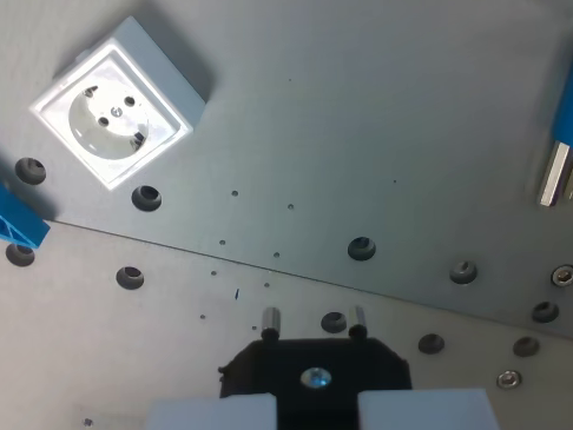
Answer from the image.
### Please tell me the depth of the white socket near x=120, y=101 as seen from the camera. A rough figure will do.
about 38 cm

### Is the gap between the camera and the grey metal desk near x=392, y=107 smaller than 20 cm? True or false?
false

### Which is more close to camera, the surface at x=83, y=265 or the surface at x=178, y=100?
the surface at x=178, y=100

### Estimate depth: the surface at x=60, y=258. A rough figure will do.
about 47 cm

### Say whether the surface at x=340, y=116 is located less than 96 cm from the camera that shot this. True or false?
true

